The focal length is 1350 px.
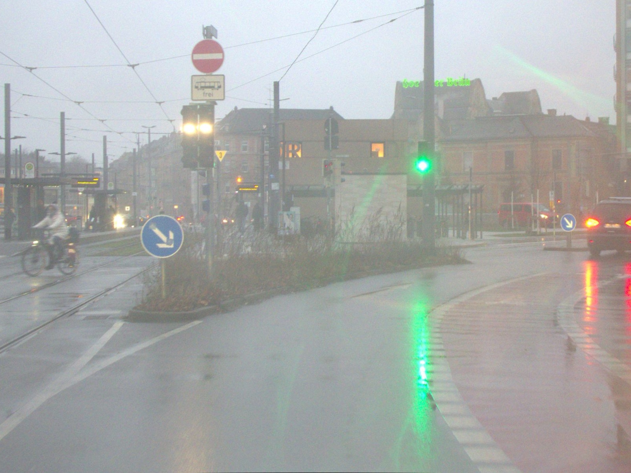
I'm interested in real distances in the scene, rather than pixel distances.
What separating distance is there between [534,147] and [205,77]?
80.8ft

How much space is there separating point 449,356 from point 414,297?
12.8 feet

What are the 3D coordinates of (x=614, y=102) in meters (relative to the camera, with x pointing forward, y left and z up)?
(45.15, -9.97, 4.44)

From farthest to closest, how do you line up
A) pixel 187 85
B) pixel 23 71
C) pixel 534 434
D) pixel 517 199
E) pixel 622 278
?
1. pixel 517 199
2. pixel 622 278
3. pixel 187 85
4. pixel 23 71
5. pixel 534 434

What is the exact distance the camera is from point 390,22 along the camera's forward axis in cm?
2299

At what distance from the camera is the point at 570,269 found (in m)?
45.7

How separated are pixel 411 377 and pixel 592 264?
2809 cm

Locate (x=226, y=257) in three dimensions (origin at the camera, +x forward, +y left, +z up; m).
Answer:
(18.91, 1.24, -0.30)

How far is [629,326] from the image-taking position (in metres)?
45.2

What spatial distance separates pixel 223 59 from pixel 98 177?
5.09 meters

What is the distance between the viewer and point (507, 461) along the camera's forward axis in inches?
346

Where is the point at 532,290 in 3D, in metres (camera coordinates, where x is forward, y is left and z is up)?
(45.78, -7.36, -1.82)

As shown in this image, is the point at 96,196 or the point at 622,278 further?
the point at 622,278

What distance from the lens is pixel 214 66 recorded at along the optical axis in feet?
75.8

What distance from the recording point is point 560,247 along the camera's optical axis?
4563 centimetres

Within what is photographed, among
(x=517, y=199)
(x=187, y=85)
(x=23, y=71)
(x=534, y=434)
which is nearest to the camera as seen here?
(x=534, y=434)

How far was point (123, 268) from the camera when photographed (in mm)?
18813

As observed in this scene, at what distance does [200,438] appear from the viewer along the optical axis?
1870 centimetres

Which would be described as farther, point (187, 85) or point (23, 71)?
point (187, 85)

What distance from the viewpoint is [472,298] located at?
46.1 metres

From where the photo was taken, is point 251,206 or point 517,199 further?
point 517,199

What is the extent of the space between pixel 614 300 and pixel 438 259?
12.6 meters

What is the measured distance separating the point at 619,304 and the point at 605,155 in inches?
197
